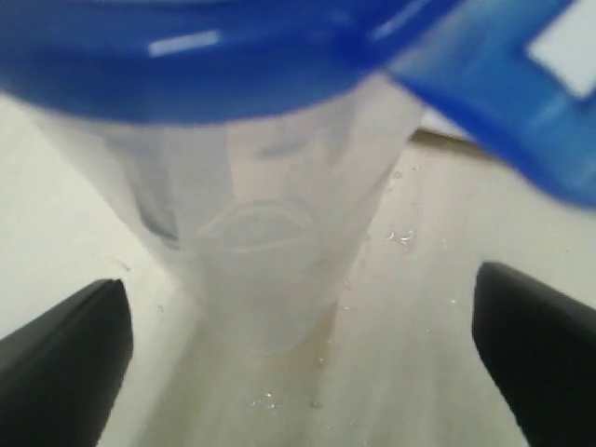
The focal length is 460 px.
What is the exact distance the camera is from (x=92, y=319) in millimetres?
101

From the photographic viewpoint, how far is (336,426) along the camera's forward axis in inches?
7.12

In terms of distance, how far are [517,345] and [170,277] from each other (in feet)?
0.501

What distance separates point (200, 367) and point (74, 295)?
0.099m

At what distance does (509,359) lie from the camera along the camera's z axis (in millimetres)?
103

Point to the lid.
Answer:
(234, 55)

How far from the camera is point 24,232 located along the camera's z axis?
222 millimetres

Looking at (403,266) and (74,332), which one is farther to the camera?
(403,266)

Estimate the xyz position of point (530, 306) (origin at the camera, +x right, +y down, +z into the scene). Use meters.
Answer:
(0.047, 0.021, 0.093)

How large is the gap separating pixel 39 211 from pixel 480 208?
217 millimetres

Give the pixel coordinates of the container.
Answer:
(269, 252)

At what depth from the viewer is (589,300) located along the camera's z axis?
8.08 inches

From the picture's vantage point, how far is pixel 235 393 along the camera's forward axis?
18.7 cm

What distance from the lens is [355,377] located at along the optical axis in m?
0.189

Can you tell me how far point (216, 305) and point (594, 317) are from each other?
151mm

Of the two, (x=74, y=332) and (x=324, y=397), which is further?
(x=324, y=397)

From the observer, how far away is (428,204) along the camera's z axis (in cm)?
22.8

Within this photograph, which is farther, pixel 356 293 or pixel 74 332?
pixel 356 293

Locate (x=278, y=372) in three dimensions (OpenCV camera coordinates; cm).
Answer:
(-0.7, 7.0, 19.1)
